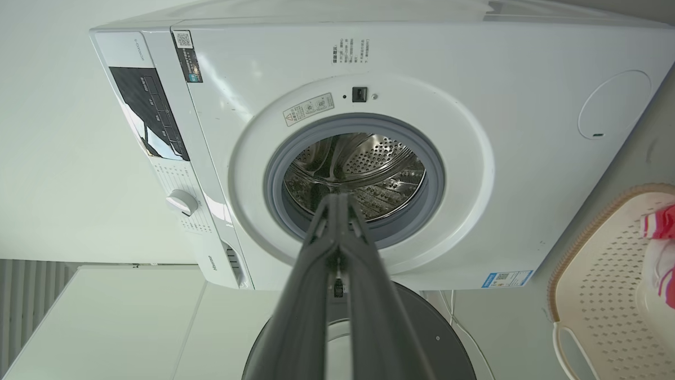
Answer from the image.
- Has the door at 438,348 got more than 90 cm of space between it and the camera?
- No
- Given the spot at 137,89 and the spot at 141,372, return the one closer to the camera.
- The spot at 137,89 is closest.
- Range to the spot at 488,261?
- Close to 64.7 cm.
- What's the depth of the spot at 458,175 in this frame?
- Close to 50.9 cm.
